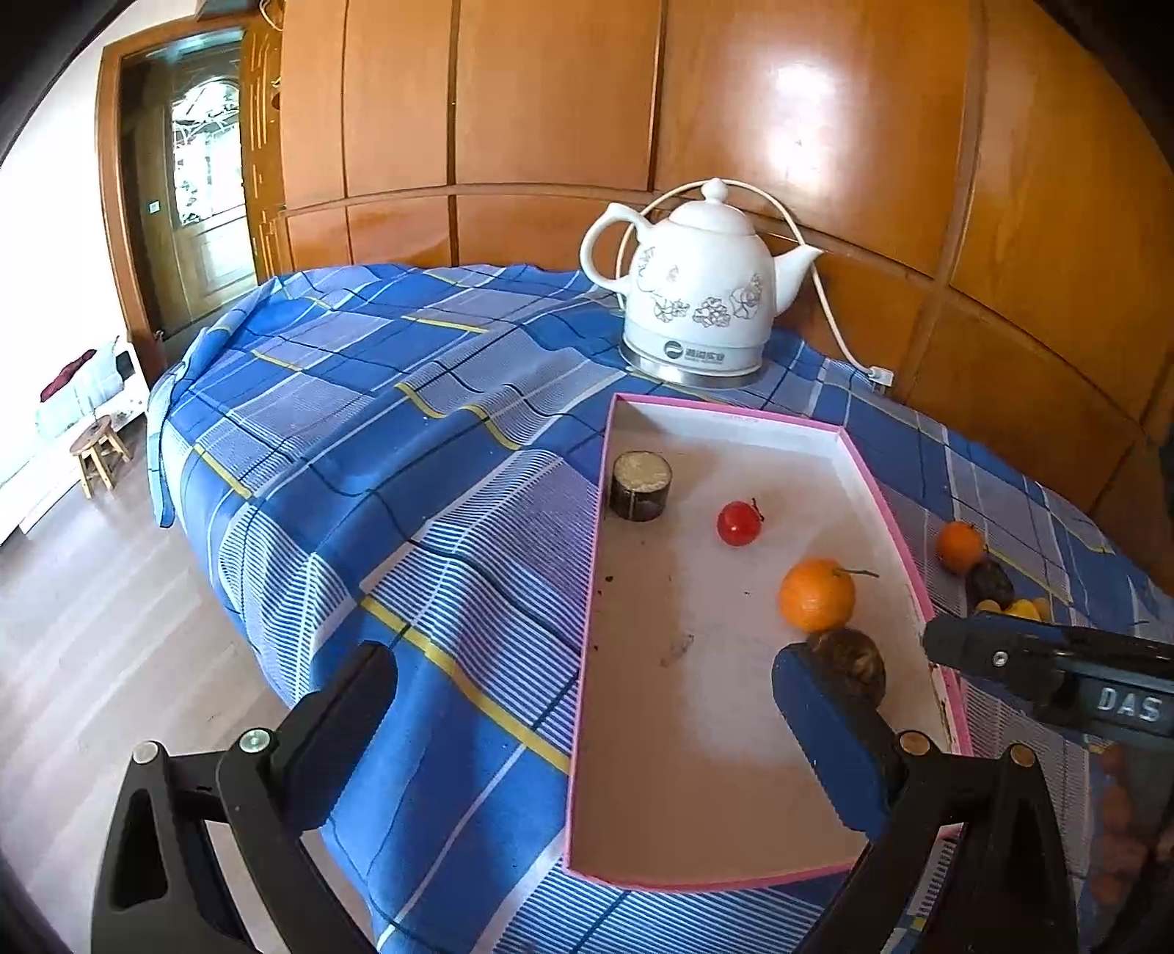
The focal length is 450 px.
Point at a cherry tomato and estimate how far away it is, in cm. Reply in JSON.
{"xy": [739, 521], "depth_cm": 24.7}
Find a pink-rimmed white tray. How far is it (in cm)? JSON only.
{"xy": [695, 789], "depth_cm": 15.8}
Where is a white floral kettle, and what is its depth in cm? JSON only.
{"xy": [706, 289], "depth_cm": 34.9}
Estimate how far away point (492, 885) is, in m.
0.14
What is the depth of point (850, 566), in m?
0.25
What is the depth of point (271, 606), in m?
0.22
